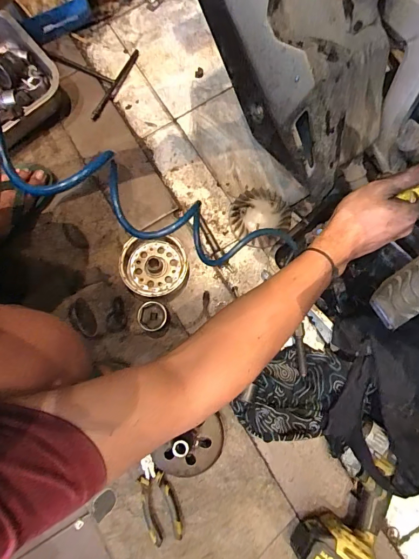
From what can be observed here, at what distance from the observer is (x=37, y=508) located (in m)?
0.212

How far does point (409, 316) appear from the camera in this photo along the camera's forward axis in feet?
0.768

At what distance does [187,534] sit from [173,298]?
1.327 feet

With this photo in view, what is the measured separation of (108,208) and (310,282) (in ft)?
1.521

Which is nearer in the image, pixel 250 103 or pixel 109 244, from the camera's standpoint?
pixel 250 103

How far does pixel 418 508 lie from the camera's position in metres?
0.588

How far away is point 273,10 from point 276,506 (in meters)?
0.690

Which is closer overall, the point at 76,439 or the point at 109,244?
the point at 76,439

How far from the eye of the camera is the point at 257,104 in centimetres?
37.7

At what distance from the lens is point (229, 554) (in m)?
0.566

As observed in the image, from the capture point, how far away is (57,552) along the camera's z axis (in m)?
0.576

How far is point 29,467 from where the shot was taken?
0.676ft

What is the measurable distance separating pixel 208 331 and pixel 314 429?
359 mm

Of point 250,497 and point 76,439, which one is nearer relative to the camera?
point 76,439

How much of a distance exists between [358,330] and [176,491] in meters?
0.410

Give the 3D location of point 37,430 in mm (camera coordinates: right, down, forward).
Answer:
(-109, 95, 214)

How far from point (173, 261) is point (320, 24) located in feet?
1.399

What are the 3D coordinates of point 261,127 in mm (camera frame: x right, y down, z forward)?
(61, -176, 395)

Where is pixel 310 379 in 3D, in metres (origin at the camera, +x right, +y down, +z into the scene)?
(0.181, 0.178, 0.606)

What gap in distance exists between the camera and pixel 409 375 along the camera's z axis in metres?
0.508

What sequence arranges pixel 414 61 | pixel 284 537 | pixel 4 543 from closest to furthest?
pixel 4 543 → pixel 414 61 → pixel 284 537

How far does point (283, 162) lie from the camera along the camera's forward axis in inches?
16.02

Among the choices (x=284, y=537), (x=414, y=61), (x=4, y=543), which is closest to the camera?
(x=4, y=543)
